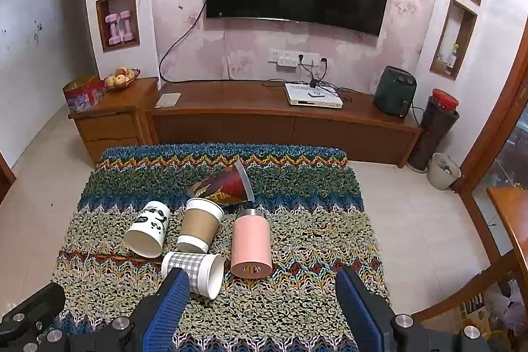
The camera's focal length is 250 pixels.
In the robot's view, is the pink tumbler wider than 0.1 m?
No

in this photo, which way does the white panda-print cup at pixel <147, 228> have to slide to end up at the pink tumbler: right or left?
Right

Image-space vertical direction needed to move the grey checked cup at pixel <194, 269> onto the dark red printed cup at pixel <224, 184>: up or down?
Up

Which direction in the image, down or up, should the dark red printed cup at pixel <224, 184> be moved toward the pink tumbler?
Down

